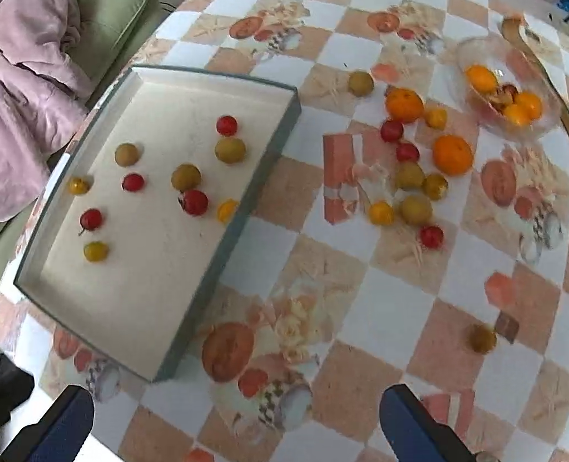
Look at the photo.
The camera sees the surface at [472, 179] at a depth of 0.291 m.
The surface at [392, 90] is at a depth of 0.334 m.
The distance between the lens and the surface at [141, 258] is 0.301 m.
Measured from the camera, the surface at [175, 187] sits behind the surface at [198, 290] by 0.045 m.
